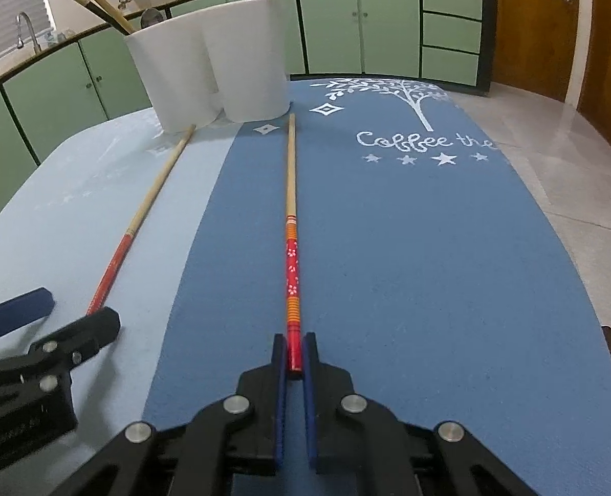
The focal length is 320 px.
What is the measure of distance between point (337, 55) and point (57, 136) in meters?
1.66

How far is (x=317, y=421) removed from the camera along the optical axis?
0.07m

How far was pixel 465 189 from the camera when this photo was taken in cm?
18.4

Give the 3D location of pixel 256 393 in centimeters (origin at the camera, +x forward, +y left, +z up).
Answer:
(8.1, 1.4, -4.1)

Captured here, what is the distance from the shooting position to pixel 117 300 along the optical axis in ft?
0.49

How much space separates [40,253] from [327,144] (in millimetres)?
253

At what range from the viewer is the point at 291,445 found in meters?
0.10

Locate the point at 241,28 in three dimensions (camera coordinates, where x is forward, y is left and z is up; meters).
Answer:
(0.211, 0.051, 0.185)

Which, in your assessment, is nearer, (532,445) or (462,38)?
(532,445)

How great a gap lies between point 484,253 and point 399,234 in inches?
1.91

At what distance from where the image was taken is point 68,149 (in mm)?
346

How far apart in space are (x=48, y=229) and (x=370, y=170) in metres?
0.28

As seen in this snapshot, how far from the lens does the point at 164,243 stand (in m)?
0.18

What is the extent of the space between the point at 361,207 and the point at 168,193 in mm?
138

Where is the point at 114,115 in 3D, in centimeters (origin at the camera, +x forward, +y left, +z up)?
(140.8, 105.8, 76.3)

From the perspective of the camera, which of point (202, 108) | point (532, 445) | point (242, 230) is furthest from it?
point (202, 108)

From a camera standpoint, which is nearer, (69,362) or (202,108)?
(69,362)

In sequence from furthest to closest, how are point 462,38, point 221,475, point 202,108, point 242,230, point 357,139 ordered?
point 462,38
point 202,108
point 357,139
point 242,230
point 221,475

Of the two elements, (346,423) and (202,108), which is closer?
(346,423)

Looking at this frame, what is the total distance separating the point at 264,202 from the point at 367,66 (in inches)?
76.57

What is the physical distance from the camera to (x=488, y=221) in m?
0.16

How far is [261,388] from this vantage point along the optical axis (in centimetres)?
8.3

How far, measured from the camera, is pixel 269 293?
0.14 metres
